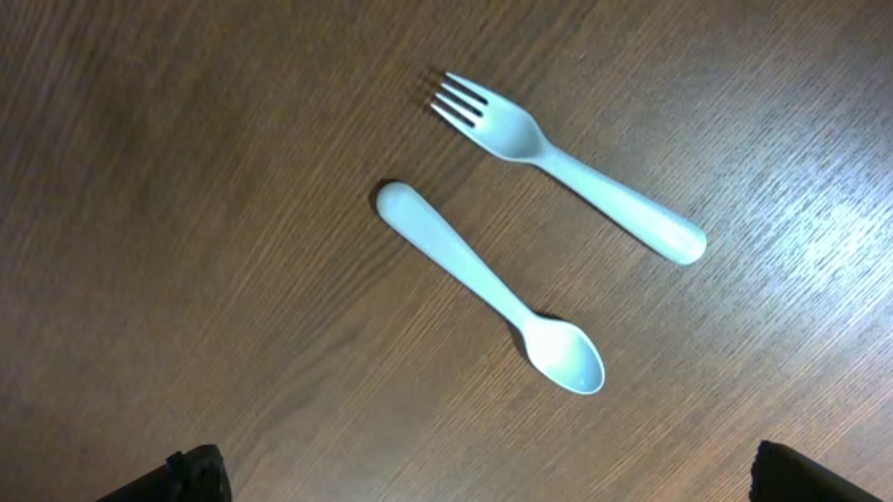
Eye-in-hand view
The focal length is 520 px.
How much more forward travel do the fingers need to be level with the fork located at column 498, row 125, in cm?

The fork located at column 498, row 125: 18.9cm.

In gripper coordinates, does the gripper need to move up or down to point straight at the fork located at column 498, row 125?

It's up in the gripper's frame.

